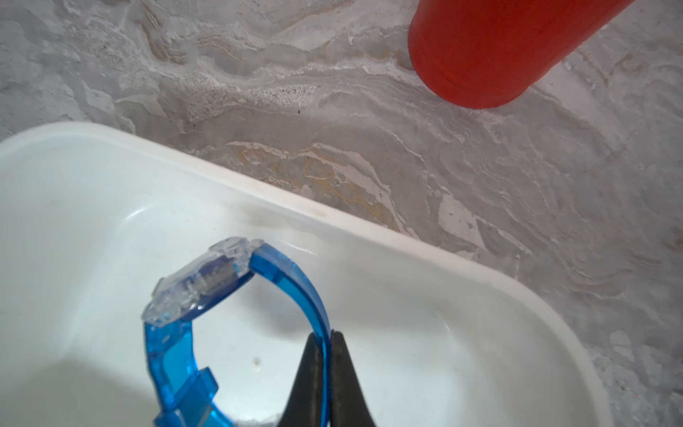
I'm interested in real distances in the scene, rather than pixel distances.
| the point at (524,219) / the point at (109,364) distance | 0.263 m. |
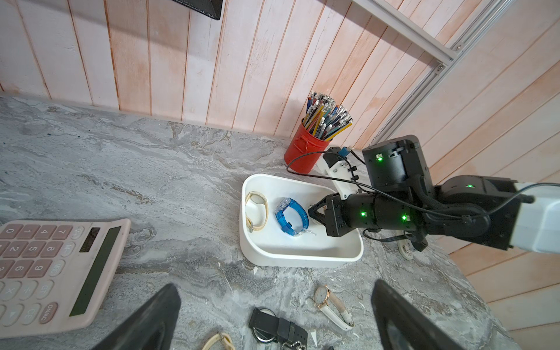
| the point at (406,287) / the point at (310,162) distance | 0.345 m. |
